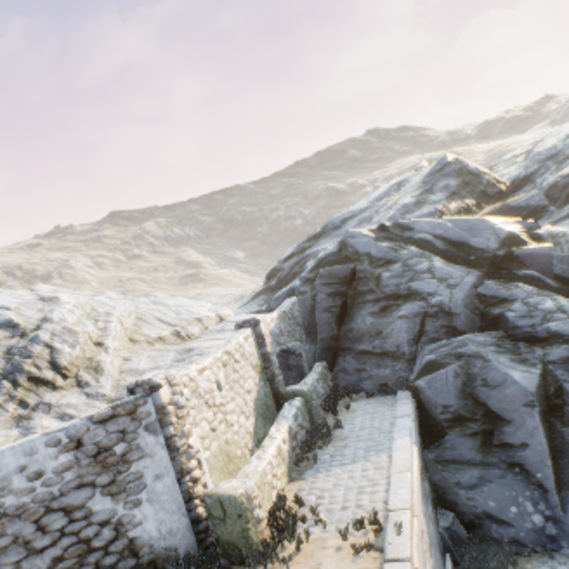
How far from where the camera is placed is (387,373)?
15841 millimetres

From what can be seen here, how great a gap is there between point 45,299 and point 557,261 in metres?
16.7

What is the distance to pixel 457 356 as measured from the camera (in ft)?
47.3

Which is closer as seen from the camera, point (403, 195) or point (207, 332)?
point (207, 332)

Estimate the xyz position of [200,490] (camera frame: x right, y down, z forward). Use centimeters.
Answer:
(-143, 349, 894)

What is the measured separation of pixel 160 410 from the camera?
8669 millimetres

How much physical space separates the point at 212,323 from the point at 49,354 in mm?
7920

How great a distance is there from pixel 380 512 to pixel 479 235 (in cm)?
1042

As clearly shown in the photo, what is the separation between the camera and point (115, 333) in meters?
18.6

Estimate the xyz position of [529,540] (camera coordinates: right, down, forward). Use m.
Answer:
(5.38, 5.75, 12.61)

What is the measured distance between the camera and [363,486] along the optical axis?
405 inches

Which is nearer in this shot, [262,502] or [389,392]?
[262,502]

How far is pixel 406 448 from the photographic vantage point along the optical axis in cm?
1130

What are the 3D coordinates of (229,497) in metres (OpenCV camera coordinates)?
(-0.87, 3.36, 8.37)

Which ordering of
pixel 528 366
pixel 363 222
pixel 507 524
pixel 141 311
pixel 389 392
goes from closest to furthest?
pixel 507 524 < pixel 528 366 < pixel 389 392 < pixel 141 311 < pixel 363 222

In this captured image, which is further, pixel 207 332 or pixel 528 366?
pixel 207 332

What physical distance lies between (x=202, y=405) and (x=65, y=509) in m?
3.16

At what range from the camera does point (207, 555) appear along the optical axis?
863cm

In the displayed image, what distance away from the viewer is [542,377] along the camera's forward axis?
1386cm

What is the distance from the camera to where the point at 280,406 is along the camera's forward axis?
47.9 feet

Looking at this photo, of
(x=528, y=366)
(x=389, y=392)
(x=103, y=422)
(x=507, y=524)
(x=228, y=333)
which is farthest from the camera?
(x=228, y=333)

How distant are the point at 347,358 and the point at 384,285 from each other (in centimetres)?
271

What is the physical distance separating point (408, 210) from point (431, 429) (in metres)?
9.97
